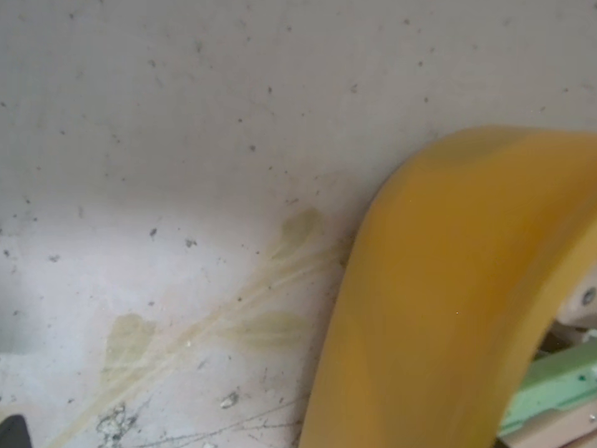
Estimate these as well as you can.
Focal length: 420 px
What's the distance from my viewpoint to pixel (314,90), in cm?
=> About 11.4 cm.
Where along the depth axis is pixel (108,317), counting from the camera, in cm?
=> About 11.1 cm.
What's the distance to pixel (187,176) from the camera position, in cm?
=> About 10.7 cm.
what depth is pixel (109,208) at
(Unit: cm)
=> About 10.2 cm.
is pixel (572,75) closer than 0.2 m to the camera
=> Yep.
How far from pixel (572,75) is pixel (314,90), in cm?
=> About 9.3 cm.
